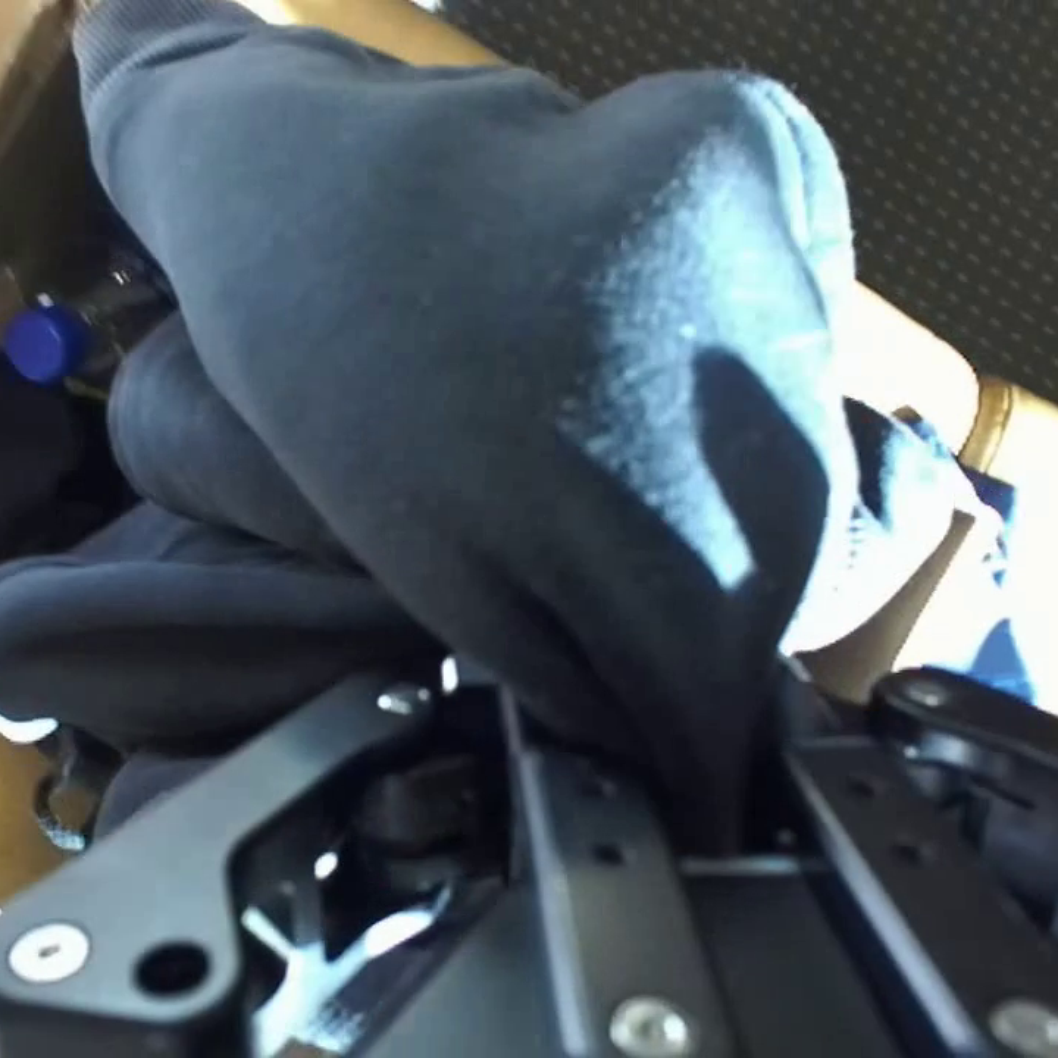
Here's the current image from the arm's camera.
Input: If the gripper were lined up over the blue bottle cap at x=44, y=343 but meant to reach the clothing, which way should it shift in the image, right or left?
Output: Right.
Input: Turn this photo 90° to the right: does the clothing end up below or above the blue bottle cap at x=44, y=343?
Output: Below.
